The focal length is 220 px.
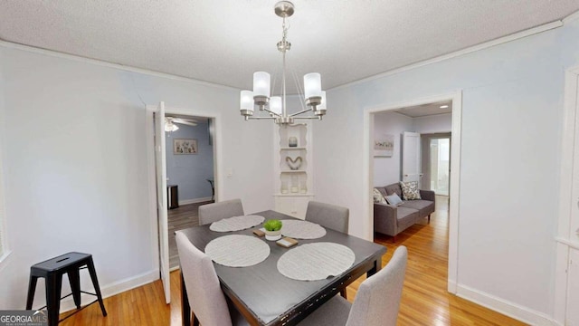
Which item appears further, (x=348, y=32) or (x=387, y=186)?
(x=387, y=186)

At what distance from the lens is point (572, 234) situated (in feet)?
5.08

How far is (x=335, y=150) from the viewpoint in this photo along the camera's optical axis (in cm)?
322

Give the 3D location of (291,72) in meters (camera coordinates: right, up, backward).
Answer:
(0.03, 1.04, -2.54)

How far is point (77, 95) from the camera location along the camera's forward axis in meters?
2.05

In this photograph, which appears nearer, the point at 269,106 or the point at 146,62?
the point at 269,106

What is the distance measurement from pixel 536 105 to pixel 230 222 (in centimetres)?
268

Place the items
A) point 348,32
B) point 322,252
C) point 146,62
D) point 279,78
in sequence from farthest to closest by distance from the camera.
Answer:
point 279,78, point 146,62, point 348,32, point 322,252

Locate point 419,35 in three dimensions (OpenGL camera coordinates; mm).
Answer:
(1041, 1019, -1764)

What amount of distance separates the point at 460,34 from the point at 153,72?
117 inches

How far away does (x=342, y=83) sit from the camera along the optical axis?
9.79 feet

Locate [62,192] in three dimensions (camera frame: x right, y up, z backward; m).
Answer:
(-2.06, -0.27, -2.00)

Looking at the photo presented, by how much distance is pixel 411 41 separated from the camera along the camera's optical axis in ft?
6.06

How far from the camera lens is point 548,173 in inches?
65.9

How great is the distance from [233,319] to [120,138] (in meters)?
2.09

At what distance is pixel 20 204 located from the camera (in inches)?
72.1

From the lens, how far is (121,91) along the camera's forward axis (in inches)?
89.3

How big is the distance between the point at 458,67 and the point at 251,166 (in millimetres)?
2651

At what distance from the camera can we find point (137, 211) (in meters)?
2.39

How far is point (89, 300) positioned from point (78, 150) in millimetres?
1426

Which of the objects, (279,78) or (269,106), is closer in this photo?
(269,106)

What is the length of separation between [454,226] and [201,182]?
600cm

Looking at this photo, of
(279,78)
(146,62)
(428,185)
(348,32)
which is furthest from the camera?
(428,185)
